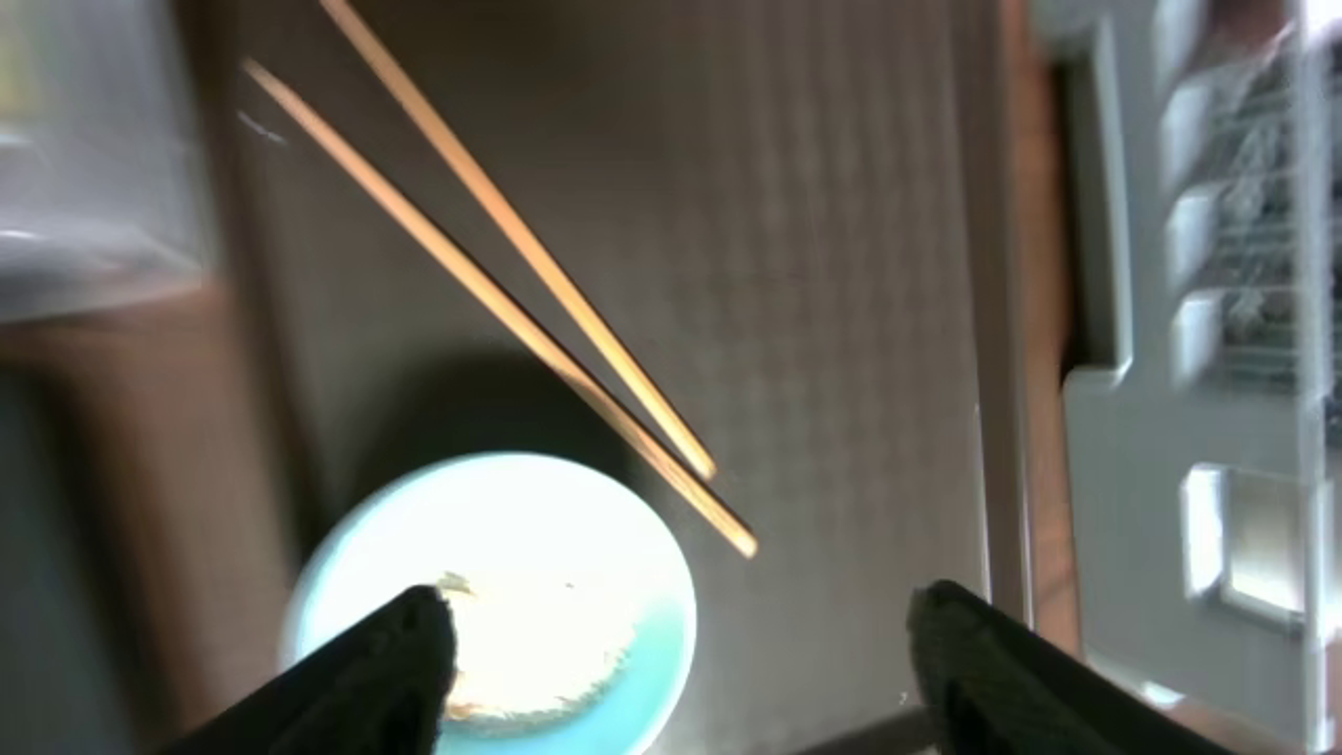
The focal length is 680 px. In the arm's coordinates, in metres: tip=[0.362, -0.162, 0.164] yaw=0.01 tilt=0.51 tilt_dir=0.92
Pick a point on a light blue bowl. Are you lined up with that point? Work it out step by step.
Light blue bowl: pixel (514, 512)
Spot straight below the gripper: (541, 461)
Offset right in the picture ≈ -0.006 m
Offset up in the picture ≈ -0.021 m
Picture right, in the arm's axes = (cos(yaw), sin(yaw)) = (cos(0.01), sin(0.01)) = (1.000, 0.010)
Picture up, in the arm's axes = (-sin(yaw), cos(yaw)) = (-0.010, 1.000)
Move = offset right · picture right + offset up · picture up = -0.006 · (1.000, 0.010) + (-0.021) · (-0.010, 1.000) = (-0.006, -0.021) m
Goal = tip + move = (0.362, -0.162) + (-0.006, -0.021) = (0.356, -0.183) m
Length of the move = √((-0.006)² + (-0.021)²) = 0.022 m
Lined up (within 0.02 m)? 0.022 ≥ 0.02, so no
